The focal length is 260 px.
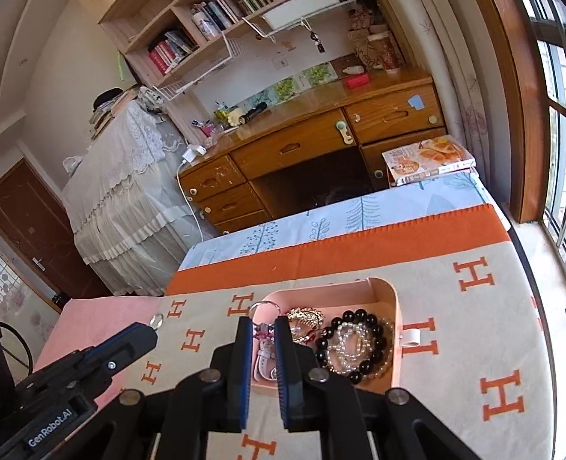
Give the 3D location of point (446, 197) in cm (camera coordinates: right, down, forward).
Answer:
(26.7, -5.8, 36.5)

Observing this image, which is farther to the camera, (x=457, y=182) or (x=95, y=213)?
(x=95, y=213)

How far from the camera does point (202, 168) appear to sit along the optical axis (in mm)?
1128

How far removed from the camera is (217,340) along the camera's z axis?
1.235 ft

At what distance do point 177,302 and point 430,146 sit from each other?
2.597 feet

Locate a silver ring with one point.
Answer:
(261, 305)

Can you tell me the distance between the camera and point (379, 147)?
0.875 meters

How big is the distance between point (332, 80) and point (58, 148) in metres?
2.529

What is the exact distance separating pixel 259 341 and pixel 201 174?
98.7cm

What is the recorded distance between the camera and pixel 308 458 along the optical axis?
0.189 meters

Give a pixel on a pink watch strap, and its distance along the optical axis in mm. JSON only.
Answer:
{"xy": [263, 356], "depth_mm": 295}

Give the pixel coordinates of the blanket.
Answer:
(497, 324)

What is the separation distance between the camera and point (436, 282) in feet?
0.905

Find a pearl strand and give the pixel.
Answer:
[347, 347]

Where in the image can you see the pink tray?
(398,303)

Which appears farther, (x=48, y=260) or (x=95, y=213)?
(x=48, y=260)

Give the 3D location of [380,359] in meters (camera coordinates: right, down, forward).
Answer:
(0.102, 0.129, 0.230)

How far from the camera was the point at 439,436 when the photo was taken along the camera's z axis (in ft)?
0.144

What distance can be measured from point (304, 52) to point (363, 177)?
728 millimetres

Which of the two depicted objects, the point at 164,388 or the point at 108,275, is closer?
the point at 164,388

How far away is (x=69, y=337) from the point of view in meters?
1.008

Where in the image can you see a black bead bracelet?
(370, 322)

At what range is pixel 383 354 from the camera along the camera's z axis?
0.775 ft
